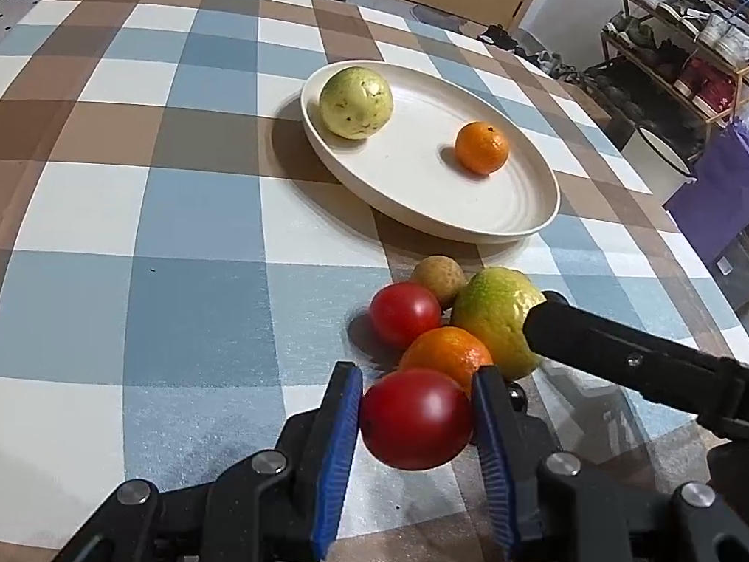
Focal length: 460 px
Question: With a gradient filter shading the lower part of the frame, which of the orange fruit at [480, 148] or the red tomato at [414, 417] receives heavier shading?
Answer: the red tomato

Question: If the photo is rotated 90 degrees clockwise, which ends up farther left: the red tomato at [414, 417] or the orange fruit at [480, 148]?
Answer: the red tomato

